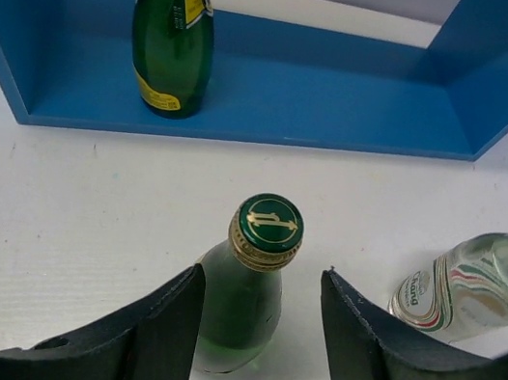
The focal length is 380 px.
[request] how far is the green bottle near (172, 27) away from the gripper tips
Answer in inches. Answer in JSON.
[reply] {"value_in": 9.1}
